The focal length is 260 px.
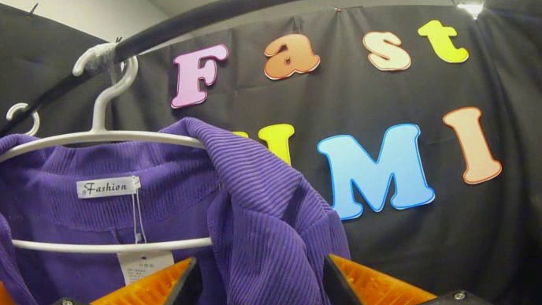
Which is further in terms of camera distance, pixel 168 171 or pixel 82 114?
pixel 82 114

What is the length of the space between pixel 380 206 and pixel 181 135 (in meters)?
0.688

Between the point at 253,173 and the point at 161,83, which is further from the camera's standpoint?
the point at 161,83

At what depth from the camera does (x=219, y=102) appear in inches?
36.60

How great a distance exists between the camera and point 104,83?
3.283 ft

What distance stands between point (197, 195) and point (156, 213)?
38 millimetres

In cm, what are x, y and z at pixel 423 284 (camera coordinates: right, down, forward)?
(49.1, 48.2, 59.4)

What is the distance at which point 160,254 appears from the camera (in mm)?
172

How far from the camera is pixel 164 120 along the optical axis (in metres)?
0.970

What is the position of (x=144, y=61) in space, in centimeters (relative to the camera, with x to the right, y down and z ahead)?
(-64.2, -52.1, 109.5)

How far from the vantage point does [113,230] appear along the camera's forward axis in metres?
0.166

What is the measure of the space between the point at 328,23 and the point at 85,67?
3.386ft

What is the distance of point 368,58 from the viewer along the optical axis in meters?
0.846

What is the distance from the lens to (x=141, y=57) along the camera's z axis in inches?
43.74

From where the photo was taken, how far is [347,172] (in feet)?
2.501

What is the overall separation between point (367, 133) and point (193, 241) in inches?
28.26

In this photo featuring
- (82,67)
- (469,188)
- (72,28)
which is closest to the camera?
(82,67)
